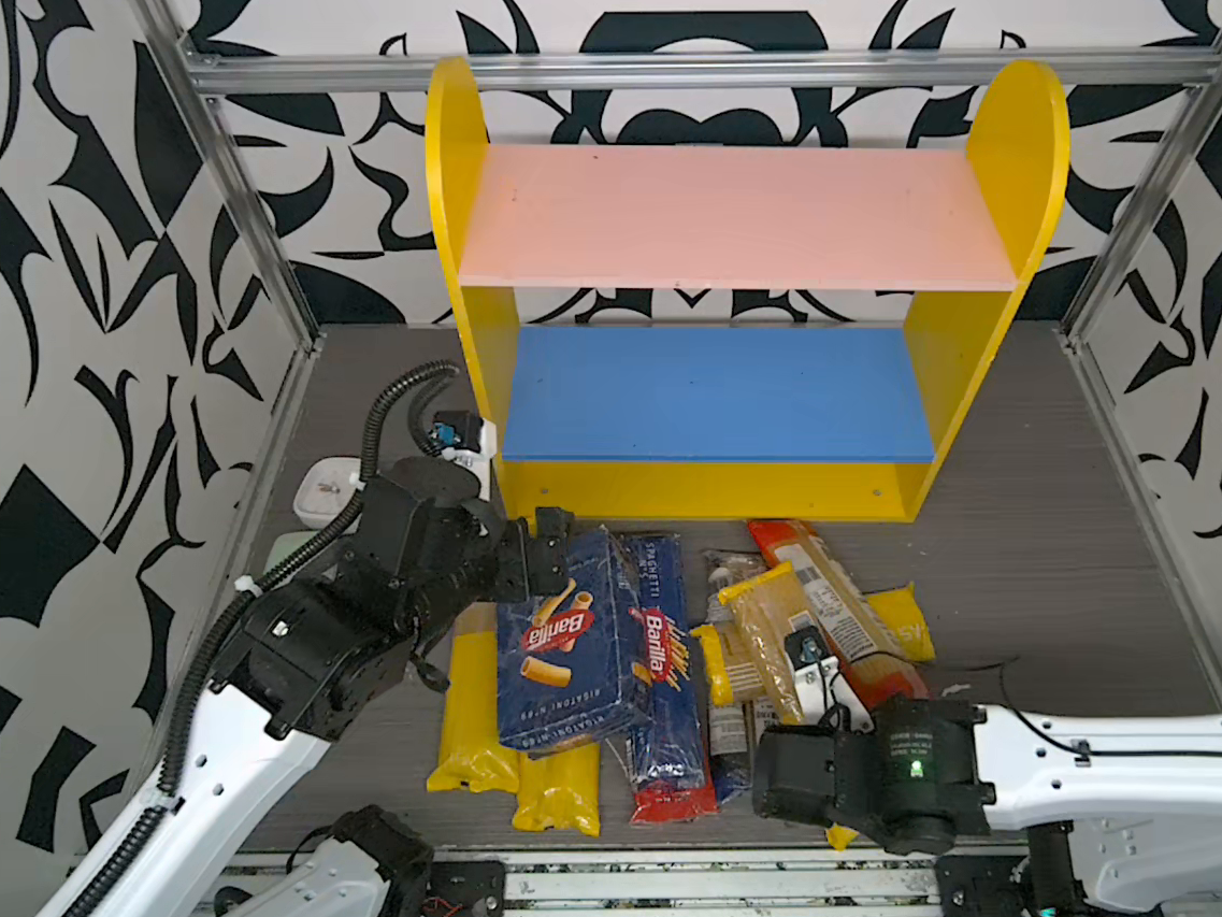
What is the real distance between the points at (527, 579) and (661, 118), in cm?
65.1
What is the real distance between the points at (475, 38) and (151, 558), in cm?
69.5
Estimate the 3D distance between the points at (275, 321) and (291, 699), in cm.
91.9
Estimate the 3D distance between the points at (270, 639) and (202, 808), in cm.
8.7
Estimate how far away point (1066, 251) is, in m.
1.173
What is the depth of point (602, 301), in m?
1.241
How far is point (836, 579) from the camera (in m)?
0.905
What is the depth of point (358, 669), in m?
0.454
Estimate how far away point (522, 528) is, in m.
0.602
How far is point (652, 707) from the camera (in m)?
0.794
